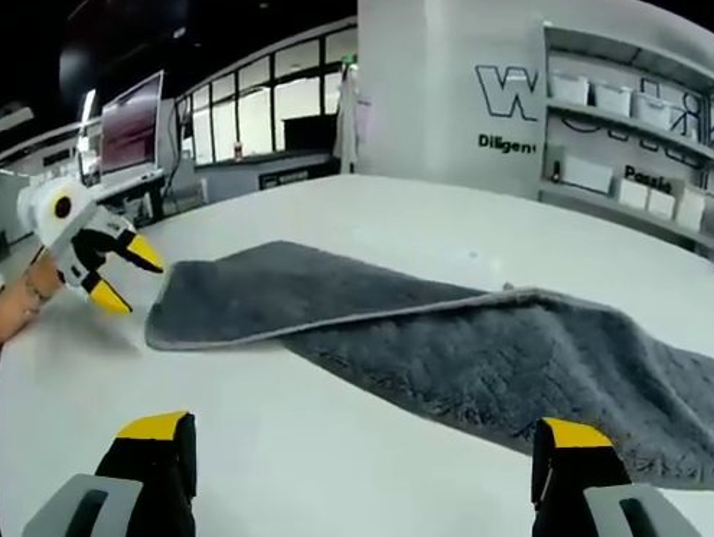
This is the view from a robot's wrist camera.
[INFO] viewer distance to the white bench at x=313, y=498: 12.4 cm
[INFO] line length the point at x=303, y=471 to the white bench at x=313, y=498: 1.9 cm
[INFO] the point at x=495, y=159 distance from lens: 226.9 cm
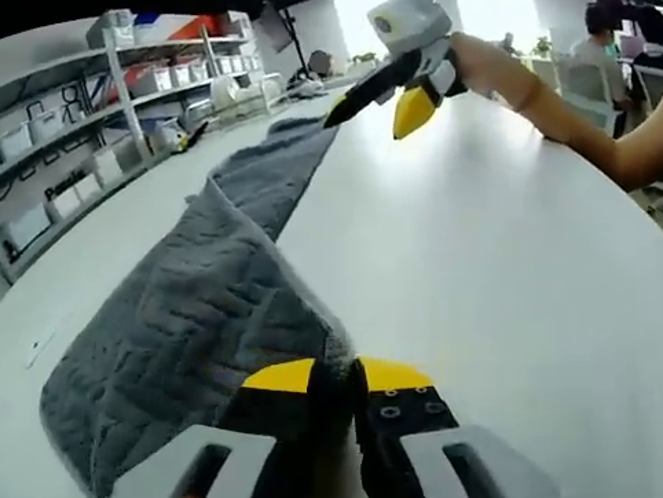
[INFO] viewer distance to the point at x=362, y=191: 27.2 cm
[INFO] line length the shelves at x=95, y=136 to the towel at x=198, y=315: 300.5 cm
[INFO] the shelves at x=95, y=136 distance from lens: 193.9 cm
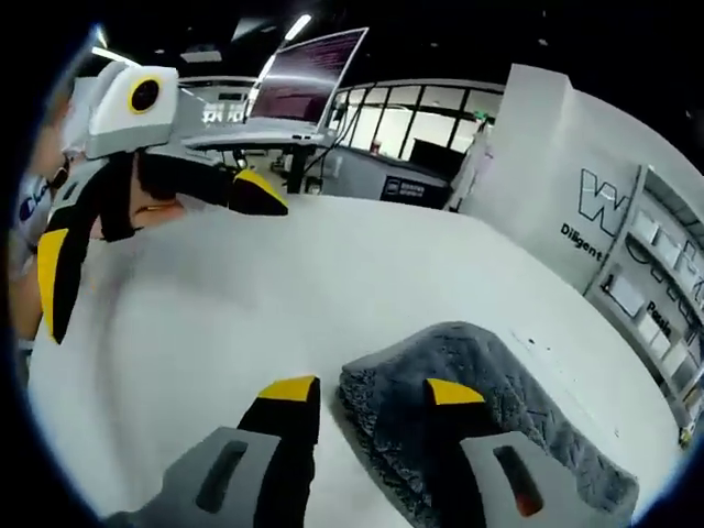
[INFO] viewer distance to the folded grey towel at x=530, y=398: 13.4 cm
[INFO] line length the folded grey towel at x=530, y=398 to the point at x=433, y=208: 248.4 cm
[INFO] the point at x=257, y=183 distance from lens: 14.6 cm
